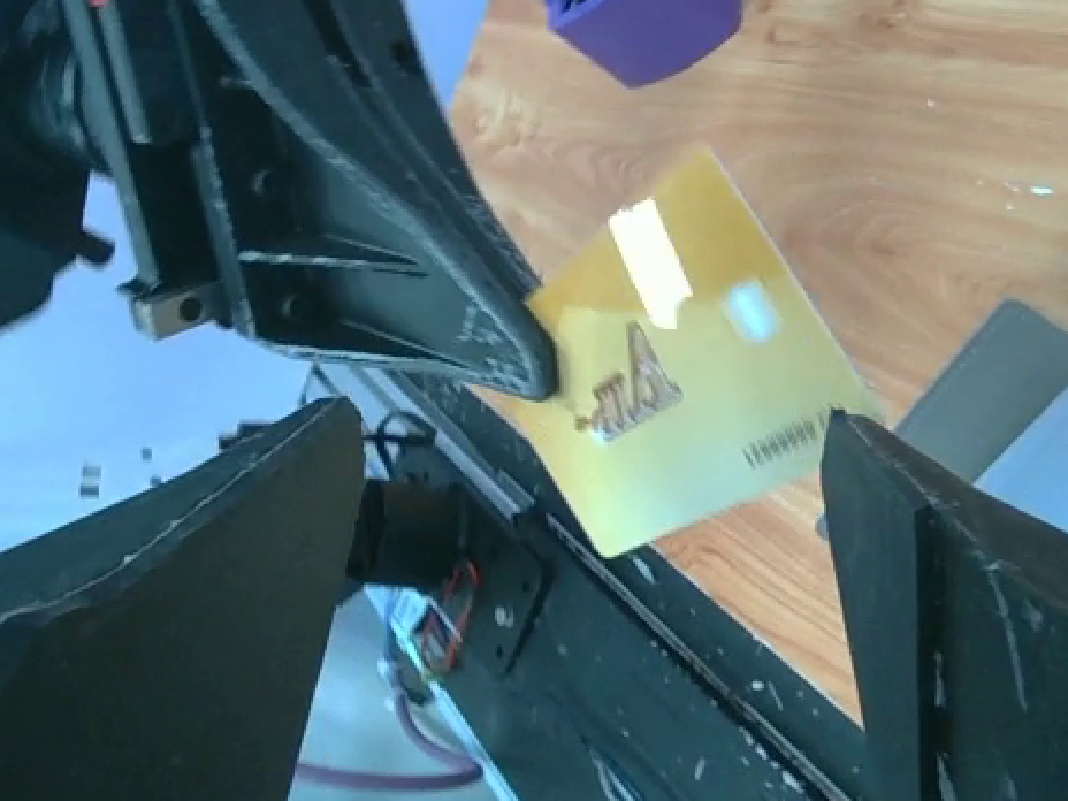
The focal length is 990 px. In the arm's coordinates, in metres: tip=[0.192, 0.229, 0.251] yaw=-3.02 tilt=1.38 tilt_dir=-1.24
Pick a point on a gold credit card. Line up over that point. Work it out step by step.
Gold credit card: at (707, 374)
Going straight down, the gripper lands at: (754, 464)
Gap right in the picture ≈ -0.001 m
Gap up in the picture ≈ 0.015 m
Picture right, in the arm's axes = (cos(yaw), sin(yaw)) = (cos(-3.02), sin(-3.02)) = (-0.993, -0.121)
Picture up, in the arm's axes = (-sin(yaw), cos(yaw)) = (0.121, -0.993)
Move = gap right × picture right + gap up × picture up = -0.001 × (-0.993, -0.121) + 0.015 × (0.121, -0.993) = (0.003, -0.015) m
Target = tip + move = (0.192, 0.229) + (0.003, -0.015) = (0.195, 0.214) m
Length of the move = √(0.003² + (-0.015)²) = 0.015 m
Lined up before the move (within 0.02 m)? 0.015 < 0.02, so yes
